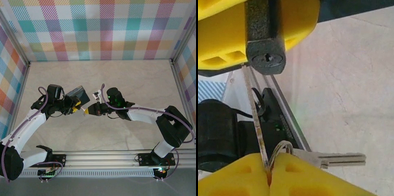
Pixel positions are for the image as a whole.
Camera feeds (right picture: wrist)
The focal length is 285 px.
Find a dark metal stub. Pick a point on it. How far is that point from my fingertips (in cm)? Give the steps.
Where the fingertips would meet: at (269, 170), depth ≈ 9.3 cm
Dark metal stub: at (264, 33), depth ≈ 8.8 cm
Ahead = object depth - fingertip depth = 8.8 - 9.3 = -0.5 cm
Right of the fingertips ≈ -0.1 cm
Down from the fingertips ≈ -4.4 cm
Distance = sqrt(ahead^2 + right^2 + down^2) = sqrt((-0.5)^2 + (-0.1)^2 + (-4.4)^2) = 4.4 cm
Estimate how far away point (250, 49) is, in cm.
9.2
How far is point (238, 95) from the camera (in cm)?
63.1
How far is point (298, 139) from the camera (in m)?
0.392
